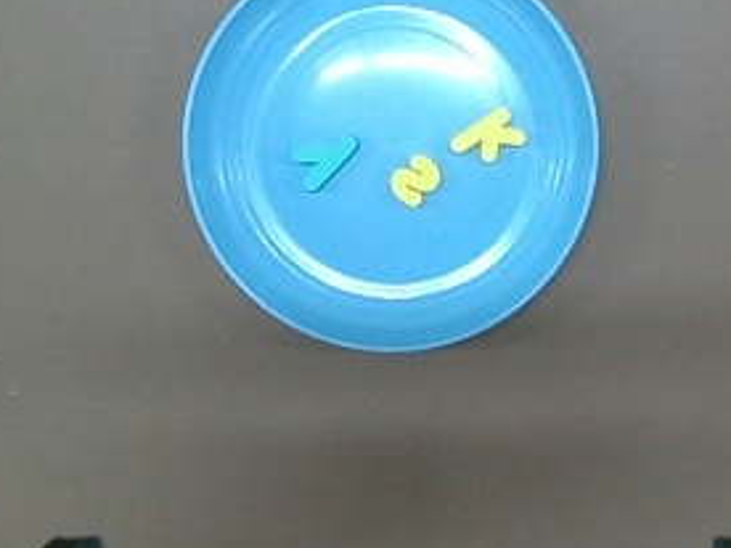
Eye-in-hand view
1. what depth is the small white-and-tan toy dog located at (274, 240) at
No small white-and-tan toy dog in this image
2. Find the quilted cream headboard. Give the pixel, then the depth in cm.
Not found
